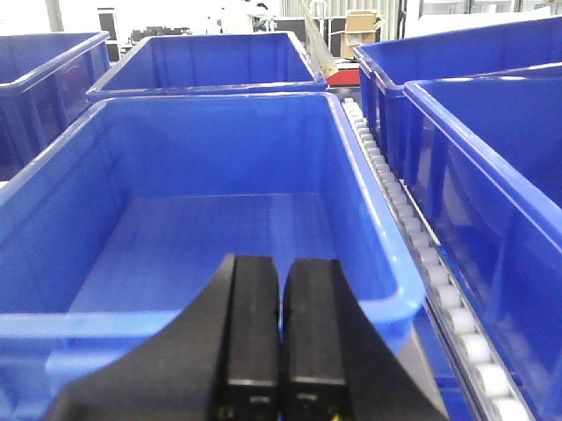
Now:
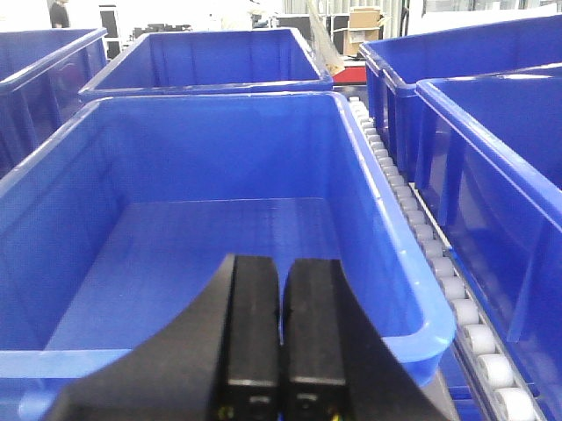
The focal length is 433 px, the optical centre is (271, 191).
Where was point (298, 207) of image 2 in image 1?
[293, 202]
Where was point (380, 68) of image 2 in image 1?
[372, 70]
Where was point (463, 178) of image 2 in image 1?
[447, 173]
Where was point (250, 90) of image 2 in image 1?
[248, 91]
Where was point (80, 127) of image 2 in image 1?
[88, 126]
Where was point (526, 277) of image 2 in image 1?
[500, 261]
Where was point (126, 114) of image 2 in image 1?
[131, 114]
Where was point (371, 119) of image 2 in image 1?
[365, 119]
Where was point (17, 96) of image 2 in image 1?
[25, 97]
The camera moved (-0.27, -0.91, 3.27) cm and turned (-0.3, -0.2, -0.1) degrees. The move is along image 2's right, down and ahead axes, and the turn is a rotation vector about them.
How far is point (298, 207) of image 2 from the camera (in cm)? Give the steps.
Match in image 1: (293, 202)
Lens distortion: small
Without the rotation = (293, 202) rotated by (0.3, 0.2, 0.1) degrees = (294, 200)
Parallax in y = 200 − 207 = -7 px, too small to triangulate
Depth ≈ 61.0 cm
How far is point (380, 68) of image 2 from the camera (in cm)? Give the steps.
Match in image 1: (372, 70)
Lens distortion: small
Without the rotation = (372, 70) rotated by (0.3, 0.2, 0.1) degrees = (374, 68)
Parallax in x = 374 − 380 = -6 px, too small to triangulate
Depth ≈ 73.9 cm
